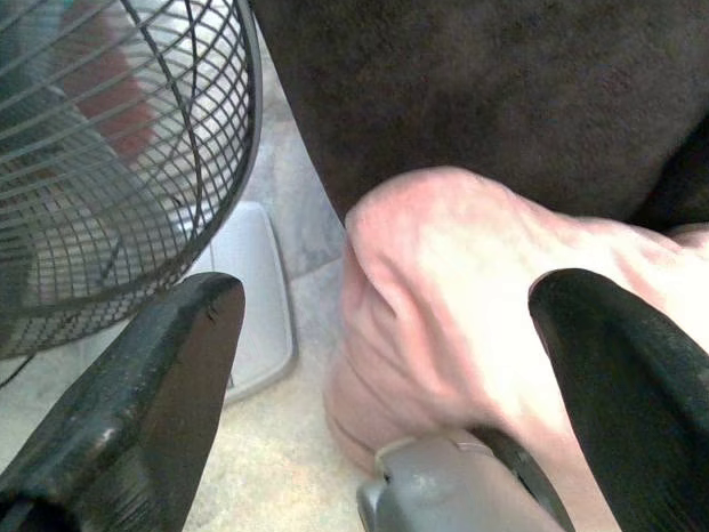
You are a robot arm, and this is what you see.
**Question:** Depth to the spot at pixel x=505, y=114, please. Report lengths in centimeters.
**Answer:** 22.1 cm

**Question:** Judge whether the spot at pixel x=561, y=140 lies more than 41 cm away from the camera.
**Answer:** no

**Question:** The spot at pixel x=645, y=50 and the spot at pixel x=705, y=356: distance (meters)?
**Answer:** 0.188 m

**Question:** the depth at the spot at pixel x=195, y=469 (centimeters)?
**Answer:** 7.5 cm

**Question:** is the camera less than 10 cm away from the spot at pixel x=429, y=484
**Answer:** no

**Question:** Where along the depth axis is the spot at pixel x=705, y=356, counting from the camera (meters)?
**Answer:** 0.063 m

